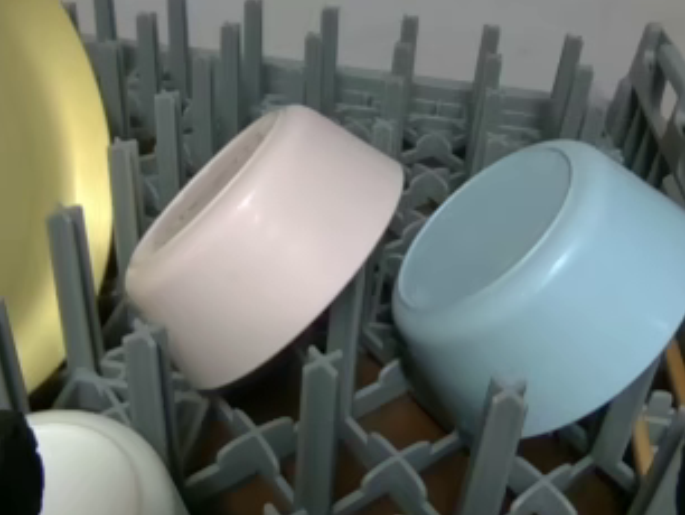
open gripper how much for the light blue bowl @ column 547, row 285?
10.5 cm.
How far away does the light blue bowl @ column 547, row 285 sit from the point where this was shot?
22.6 cm.
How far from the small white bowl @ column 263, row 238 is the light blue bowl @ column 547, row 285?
9.2 cm.
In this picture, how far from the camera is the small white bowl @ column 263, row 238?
23.8 cm.
